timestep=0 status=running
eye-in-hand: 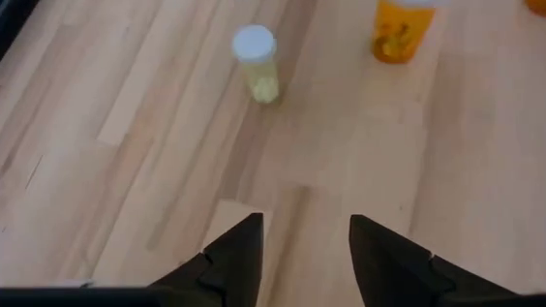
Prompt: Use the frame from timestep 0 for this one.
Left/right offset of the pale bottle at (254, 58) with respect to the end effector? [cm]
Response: left: 3 cm

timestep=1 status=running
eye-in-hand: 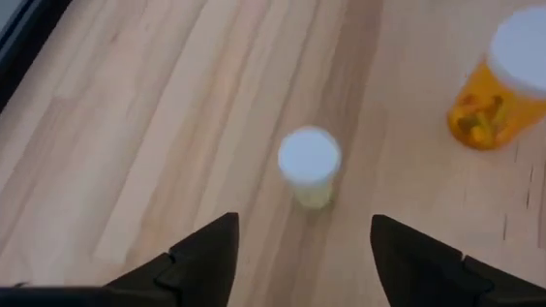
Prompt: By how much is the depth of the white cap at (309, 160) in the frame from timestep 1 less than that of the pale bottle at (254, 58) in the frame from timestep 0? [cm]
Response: 6 cm

